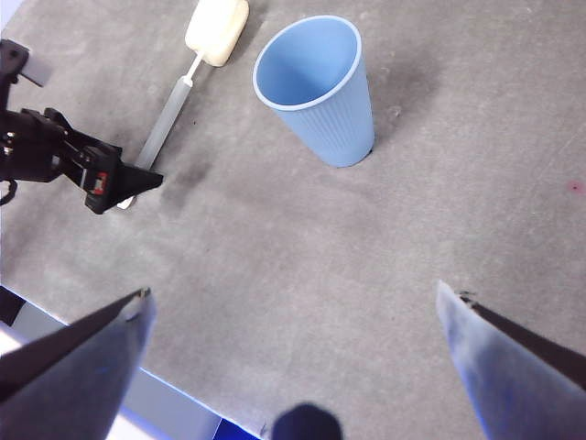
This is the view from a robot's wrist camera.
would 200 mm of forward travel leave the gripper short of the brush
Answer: Yes.
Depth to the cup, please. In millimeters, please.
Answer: 365
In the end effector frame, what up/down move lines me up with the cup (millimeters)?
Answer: 48 up
